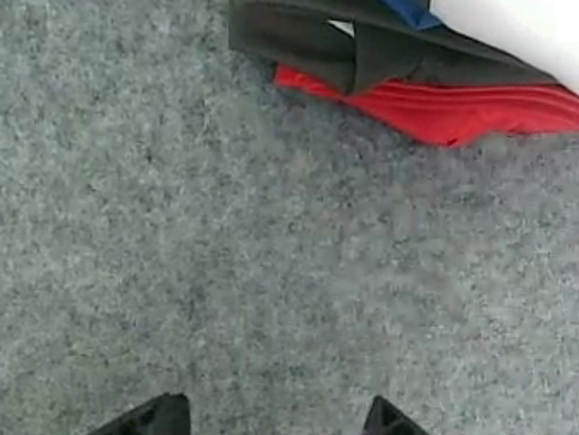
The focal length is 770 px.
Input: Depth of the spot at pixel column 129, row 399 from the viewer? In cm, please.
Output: About 23.4 centimeters.
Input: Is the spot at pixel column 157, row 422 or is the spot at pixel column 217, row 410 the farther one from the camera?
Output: The spot at pixel column 217, row 410.
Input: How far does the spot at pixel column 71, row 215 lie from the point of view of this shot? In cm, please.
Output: About 22.9 centimeters.
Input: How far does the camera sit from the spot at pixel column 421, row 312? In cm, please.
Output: About 25.4 centimeters.
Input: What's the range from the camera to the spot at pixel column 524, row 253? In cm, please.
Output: About 26.2 centimeters.
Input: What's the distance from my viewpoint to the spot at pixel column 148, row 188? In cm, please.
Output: About 23.4 centimeters.
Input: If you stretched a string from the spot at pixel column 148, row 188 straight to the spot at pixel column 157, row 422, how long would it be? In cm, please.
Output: About 12.4 centimeters.
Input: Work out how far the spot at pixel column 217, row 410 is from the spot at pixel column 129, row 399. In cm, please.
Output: About 2.8 centimeters.
